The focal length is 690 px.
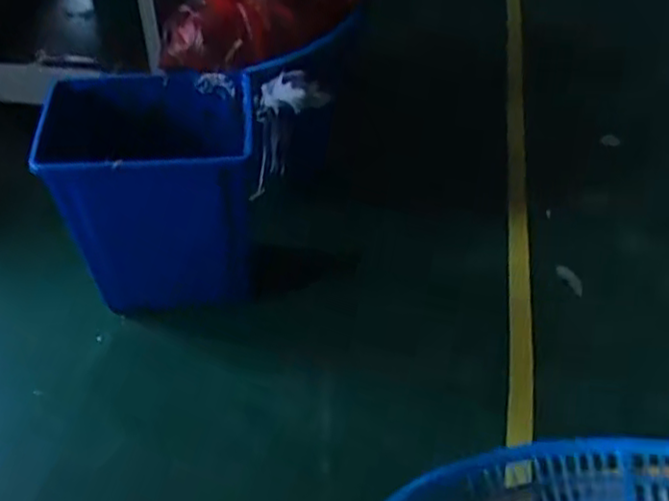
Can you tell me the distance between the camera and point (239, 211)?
4.601 feet

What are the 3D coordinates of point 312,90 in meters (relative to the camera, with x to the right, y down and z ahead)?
(-0.051, -0.374, 1.618)

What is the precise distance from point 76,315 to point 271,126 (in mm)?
617

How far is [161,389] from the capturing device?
1.475m

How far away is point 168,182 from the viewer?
4.083 feet

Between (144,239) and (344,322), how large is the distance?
502mm

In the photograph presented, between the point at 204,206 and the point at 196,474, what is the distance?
0.554 meters

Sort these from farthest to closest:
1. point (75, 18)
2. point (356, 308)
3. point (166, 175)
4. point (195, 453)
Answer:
point (75, 18) > point (356, 308) > point (195, 453) > point (166, 175)

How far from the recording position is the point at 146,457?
4.688 feet

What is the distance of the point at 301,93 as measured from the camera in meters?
1.603

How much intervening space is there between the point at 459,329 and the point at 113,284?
31.00 inches

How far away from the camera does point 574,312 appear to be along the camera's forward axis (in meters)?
1.810

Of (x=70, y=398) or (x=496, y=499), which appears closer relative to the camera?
(x=496, y=499)

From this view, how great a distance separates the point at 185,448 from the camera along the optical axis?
1.441 m

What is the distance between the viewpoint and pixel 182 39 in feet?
5.028

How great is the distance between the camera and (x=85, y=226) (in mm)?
1323

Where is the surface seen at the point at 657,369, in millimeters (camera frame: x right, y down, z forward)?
(838, 310, 1792)

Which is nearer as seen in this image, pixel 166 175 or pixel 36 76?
pixel 166 175

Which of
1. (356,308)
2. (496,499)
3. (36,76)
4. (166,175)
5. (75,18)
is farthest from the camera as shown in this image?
(75,18)

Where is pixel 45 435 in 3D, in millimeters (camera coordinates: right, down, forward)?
(-591, 378, 1414)

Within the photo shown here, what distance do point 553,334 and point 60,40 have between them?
1887 millimetres

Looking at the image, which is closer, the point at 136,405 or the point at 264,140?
the point at 136,405

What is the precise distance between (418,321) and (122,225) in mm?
689
